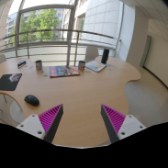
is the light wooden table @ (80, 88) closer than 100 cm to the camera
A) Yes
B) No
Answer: A)
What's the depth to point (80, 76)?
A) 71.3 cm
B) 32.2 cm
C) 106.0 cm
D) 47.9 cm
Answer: A)
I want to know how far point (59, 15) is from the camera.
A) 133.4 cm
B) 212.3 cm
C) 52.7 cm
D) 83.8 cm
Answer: A)
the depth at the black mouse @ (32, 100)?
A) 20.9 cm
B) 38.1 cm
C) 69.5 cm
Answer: B)
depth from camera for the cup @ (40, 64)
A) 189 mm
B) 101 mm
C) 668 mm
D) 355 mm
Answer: C)
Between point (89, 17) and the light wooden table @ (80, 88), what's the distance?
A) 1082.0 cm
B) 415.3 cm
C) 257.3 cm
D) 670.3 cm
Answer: C)
